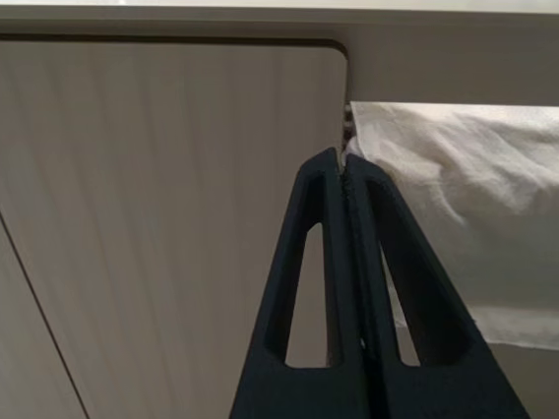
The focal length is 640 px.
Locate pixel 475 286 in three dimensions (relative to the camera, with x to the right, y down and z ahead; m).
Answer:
(0.283, 0.111, 0.925)

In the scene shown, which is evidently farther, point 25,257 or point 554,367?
point 554,367

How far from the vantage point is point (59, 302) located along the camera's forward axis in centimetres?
89.4

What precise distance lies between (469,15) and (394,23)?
2.65 inches

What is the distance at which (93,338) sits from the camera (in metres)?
0.953

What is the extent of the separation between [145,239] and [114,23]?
28.8 centimetres

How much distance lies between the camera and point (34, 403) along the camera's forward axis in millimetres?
1104

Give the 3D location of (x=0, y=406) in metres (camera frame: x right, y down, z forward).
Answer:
(-0.487, 0.344, 1.123)

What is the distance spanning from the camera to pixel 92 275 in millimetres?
847

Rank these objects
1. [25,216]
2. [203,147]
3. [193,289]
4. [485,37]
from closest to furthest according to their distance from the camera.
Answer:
[485,37] → [203,147] → [25,216] → [193,289]

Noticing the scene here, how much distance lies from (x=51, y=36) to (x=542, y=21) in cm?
45.2

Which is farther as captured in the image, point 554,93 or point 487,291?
point 487,291

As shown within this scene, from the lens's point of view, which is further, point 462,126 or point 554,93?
point 462,126

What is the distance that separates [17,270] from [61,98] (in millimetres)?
307

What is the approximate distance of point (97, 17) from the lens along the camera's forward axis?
58.5 cm

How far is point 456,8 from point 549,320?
0.535 metres

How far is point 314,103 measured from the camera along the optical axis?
0.637m

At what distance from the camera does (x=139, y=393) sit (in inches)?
41.69

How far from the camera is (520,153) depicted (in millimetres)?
908

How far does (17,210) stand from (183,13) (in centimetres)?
34.1

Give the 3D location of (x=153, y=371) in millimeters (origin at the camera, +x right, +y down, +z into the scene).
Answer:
(-198, 253, 1008)

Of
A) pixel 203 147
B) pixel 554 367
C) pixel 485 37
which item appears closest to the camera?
pixel 485 37

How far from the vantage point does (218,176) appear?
71.1 centimetres
